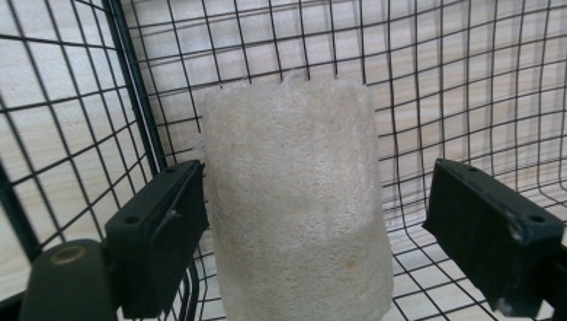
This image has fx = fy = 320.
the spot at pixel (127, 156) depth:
5 inches
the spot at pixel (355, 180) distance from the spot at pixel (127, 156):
4 inches
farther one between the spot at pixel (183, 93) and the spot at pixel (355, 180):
The spot at pixel (183, 93)
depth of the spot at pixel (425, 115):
6 inches
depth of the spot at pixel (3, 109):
2 inches
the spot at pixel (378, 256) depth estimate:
4 inches
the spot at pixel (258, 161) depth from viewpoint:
3 inches
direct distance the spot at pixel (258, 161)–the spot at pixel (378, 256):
2 inches
